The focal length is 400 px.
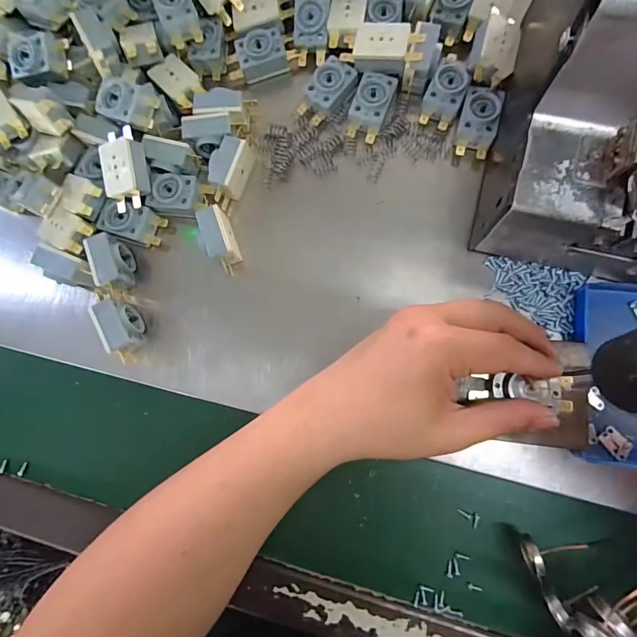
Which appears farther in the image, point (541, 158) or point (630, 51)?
point (541, 158)

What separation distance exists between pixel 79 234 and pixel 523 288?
318 millimetres

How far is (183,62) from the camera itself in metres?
0.316

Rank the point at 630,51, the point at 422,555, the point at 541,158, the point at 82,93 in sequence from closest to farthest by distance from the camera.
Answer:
1. the point at 630,51
2. the point at 541,158
3. the point at 422,555
4. the point at 82,93

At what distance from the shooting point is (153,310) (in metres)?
0.313

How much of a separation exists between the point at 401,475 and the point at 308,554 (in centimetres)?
8.8

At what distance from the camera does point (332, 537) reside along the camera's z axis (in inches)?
11.56

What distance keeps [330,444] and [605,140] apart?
0.709ft

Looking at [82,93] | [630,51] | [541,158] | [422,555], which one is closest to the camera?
[630,51]

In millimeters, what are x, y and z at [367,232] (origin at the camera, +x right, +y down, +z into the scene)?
(37, -66, 308)

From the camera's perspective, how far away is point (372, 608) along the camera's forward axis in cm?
28.1

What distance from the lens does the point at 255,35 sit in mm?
307

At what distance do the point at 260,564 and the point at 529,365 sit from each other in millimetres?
230

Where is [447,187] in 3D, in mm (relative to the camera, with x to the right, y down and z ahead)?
(98, -99, 305)

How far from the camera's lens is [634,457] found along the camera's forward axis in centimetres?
25.2

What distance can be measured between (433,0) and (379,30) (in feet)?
0.174

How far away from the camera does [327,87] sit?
0.978ft

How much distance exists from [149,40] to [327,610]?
437mm

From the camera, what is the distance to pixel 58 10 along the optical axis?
299 mm

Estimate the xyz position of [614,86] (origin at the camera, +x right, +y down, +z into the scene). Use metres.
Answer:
(0.140, -0.110, 0.191)

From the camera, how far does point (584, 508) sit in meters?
0.272

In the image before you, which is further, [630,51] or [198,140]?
[198,140]
